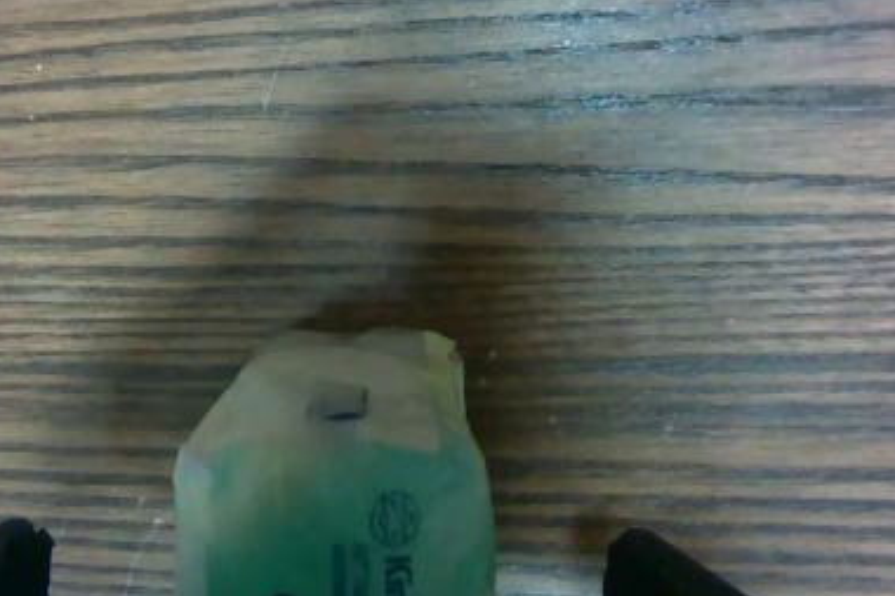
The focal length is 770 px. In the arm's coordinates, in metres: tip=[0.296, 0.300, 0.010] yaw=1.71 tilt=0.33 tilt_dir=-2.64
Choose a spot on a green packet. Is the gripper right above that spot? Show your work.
Green packet: at (335, 517)
Where the gripper would land: (360, 510)
Gap right in the picture: about 0.003 m
Gap up in the picture: about 0.021 m
Picture right, in the arm's axes = (cos(yaw), sin(yaw)) = (cos(1.71), sin(1.71)) = (-0.139, 0.990)
Picture up, in the arm's axes = (-sin(yaw), cos(yaw)) = (-0.990, -0.139)
Move = gap right * picture right + gap up * picture up = 0.003 * (-0.139, 0.990) + 0.021 * (-0.990, -0.139) = (-0.021, 0.000) m
New position = tip + move = (0.296, 0.300) + (-0.021, 0.000) = (0.275, 0.300) m
Distance to move = sqrt((-0.021)^2 + 0.000^2) = 0.021 m
Lined up (within 0.02 m)? 0.021 >= 0.02, so no
